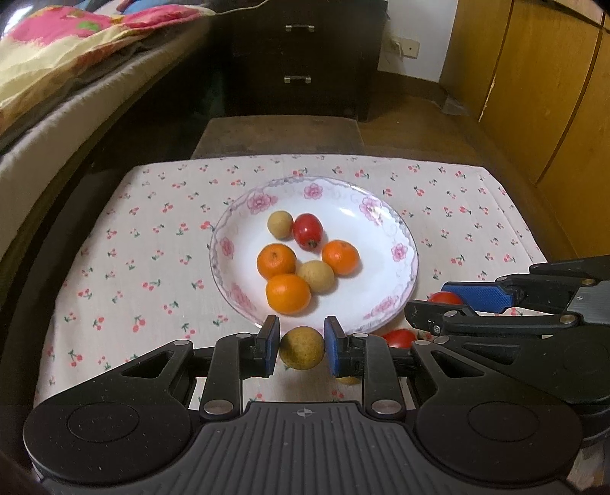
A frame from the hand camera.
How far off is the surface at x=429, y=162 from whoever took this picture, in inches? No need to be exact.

~15 in

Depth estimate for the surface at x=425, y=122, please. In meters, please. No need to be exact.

~1.07 m

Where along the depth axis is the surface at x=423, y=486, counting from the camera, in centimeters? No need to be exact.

~4 cm

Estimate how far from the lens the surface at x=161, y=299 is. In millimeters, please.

~241 mm

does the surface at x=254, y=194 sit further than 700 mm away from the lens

no

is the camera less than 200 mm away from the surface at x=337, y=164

no

